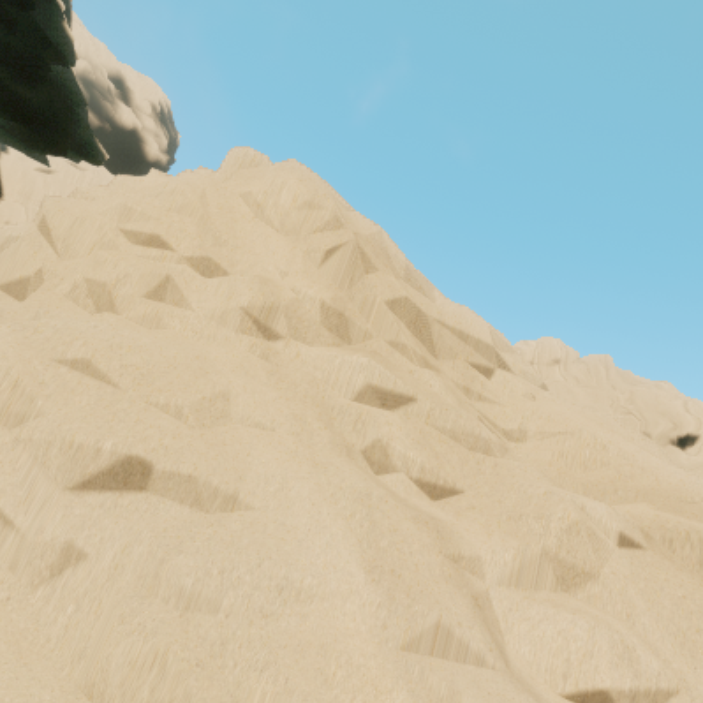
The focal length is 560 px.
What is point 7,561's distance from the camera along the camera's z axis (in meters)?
2.06

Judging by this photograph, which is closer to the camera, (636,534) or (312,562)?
(312,562)

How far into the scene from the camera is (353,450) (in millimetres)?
2834

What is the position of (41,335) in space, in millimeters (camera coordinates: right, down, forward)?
(-1498, -61, 2780)

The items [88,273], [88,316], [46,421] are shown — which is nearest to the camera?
[46,421]

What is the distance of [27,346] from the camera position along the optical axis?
269cm

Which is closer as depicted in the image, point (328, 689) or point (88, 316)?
point (328, 689)

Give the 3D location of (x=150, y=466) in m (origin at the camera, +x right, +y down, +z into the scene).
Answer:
(-0.81, 0.47, 2.25)

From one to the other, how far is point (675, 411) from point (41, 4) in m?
51.0

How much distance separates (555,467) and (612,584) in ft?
4.39

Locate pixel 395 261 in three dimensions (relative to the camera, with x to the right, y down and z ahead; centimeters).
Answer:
(36, -70, 471)

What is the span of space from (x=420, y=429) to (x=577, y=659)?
4.53 ft

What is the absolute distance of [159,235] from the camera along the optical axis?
13.4 feet

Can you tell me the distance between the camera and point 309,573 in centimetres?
196

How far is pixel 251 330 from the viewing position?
349 cm

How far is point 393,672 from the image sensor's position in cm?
176

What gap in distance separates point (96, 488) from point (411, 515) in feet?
4.27

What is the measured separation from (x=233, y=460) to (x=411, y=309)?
2180 mm

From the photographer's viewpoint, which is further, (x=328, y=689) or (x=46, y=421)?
(x=46, y=421)

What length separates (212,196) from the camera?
465cm

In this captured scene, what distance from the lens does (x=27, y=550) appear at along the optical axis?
207 cm

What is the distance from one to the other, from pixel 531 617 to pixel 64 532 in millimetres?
1870

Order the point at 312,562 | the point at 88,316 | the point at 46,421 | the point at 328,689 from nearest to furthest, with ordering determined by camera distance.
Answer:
the point at 328,689 < the point at 312,562 < the point at 46,421 < the point at 88,316
